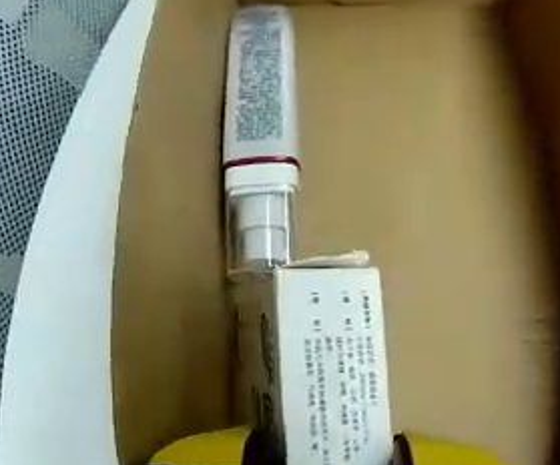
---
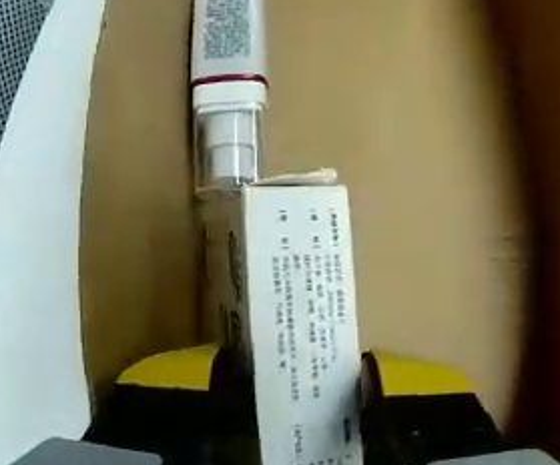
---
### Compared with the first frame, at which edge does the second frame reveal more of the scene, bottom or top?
bottom

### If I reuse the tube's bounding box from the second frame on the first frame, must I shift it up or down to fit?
down

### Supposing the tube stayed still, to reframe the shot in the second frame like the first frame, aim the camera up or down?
up

